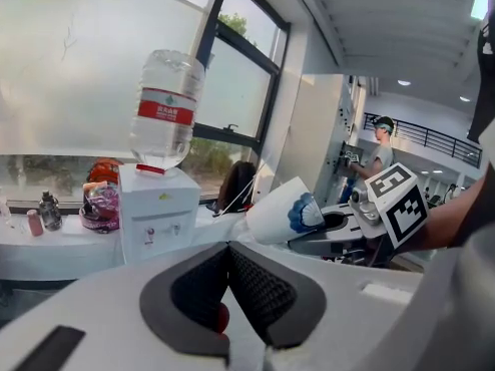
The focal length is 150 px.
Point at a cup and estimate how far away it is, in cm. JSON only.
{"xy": [289, 212], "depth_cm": 17.9}
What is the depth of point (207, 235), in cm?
115.2
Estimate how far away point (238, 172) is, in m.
1.34
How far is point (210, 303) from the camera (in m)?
0.07
